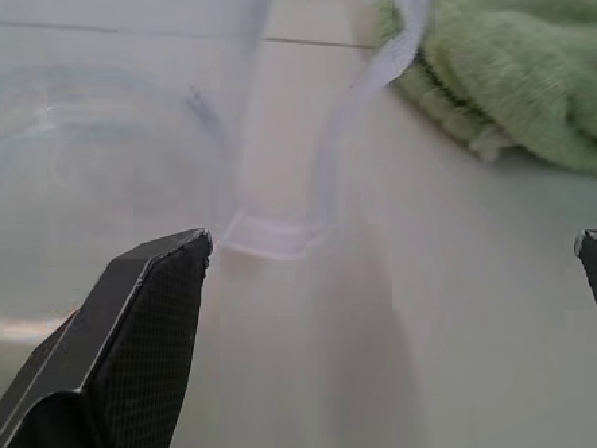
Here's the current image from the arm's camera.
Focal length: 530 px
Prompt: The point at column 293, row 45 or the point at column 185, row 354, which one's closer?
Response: point at column 185, row 354

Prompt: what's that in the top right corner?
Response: It's a fuzzy green cloth, probably a towel.

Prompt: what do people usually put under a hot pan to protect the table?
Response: A trivet

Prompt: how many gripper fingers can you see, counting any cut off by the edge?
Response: Two are visible, one on each side.

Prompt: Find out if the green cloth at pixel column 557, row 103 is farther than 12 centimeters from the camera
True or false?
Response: true

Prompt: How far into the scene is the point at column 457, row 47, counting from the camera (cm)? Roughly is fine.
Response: 20

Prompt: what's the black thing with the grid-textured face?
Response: It looks like one of the gripper's own fingers.

